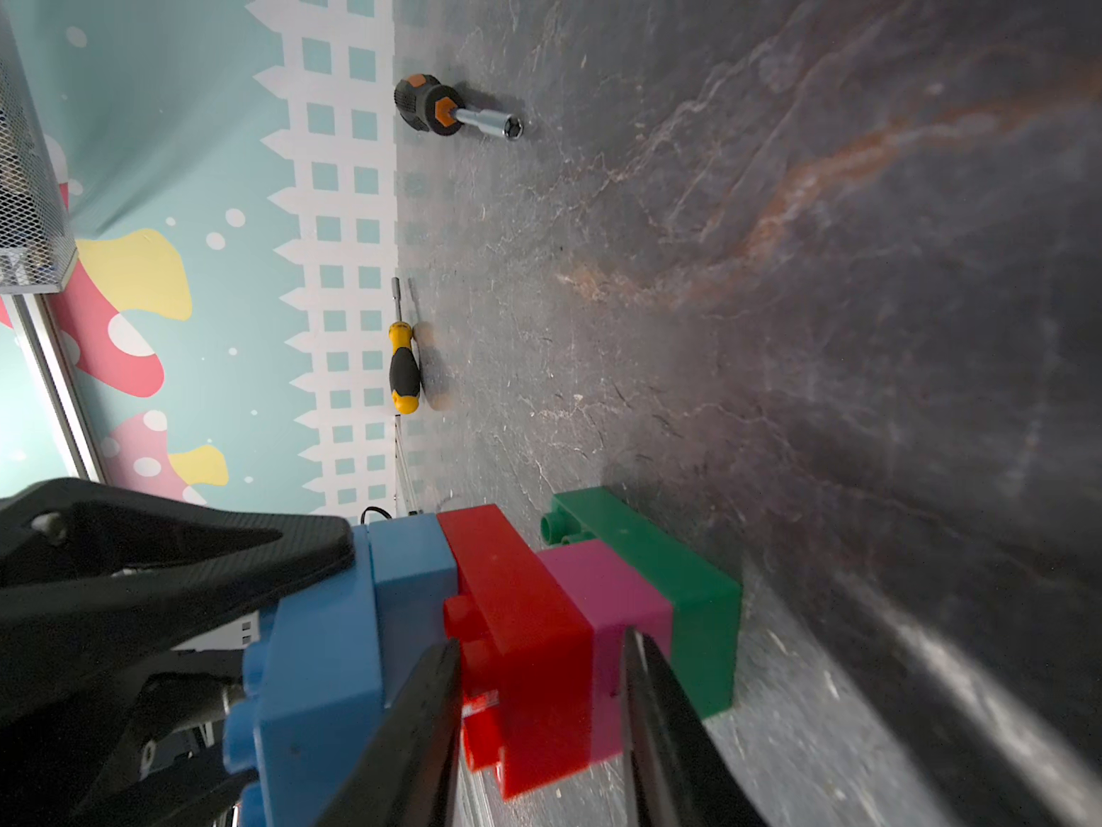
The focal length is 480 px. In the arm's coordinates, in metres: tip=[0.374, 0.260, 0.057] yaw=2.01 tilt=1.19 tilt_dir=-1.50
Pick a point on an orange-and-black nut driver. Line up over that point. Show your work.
Orange-and-black nut driver: pixel (439, 108)
Going straight down, the gripper lands at: (538, 683)
Gap right in the image ≈ -0.217 m
Gap up in the image ≈ 0.194 m
Image right, in the arm's axes = (cos(yaw), sin(yaw)) = (cos(2.01), sin(2.01)) = (-0.425, 0.905)
Image up, in the arm's axes = (-sin(yaw), cos(yaw)) = (-0.905, -0.425)
Move = gap right · image right + gap up · image up = -0.217 · (-0.425, 0.905) + 0.194 · (-0.905, -0.425) = (-0.083, -0.279) m
Target = tip + move = (0.374, 0.260) + (-0.083, -0.279) = (0.291, -0.019) m
Distance to move = √((-0.083)² + (-0.279)²) = 0.291 m
Already lined up (within 0.02 m)? 0.291 ≥ 0.02, so no
